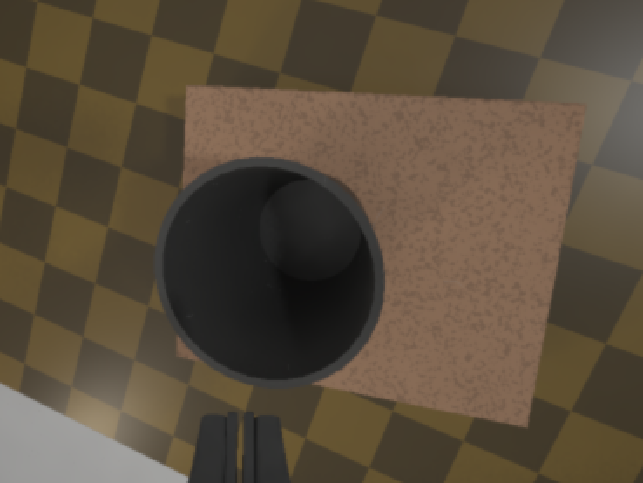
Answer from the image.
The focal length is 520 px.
fingertips to the box near <434, 224> under 0.1 metres? Answer yes or no.
No
how far forward must the claw go to be level with the cup near <270, 272>
Tell me briefly.
Roughly 0.133 metres.
Tell me the sideways distance I'd have to cover to line up with the cup near <270, 272>. Tell me briefly.
Best guess: 0.011 metres right.
Compared with the jaws, is the spot at pixel <621, 422> on the left or the right? Tell me briefly.
Confirmed: right.
What's the approach-axis offset to the spot at pixel <621, 422> from the fingertips? Answer in a sentence.
The spot at pixel <621, 422> is 0.117 metres ahead.
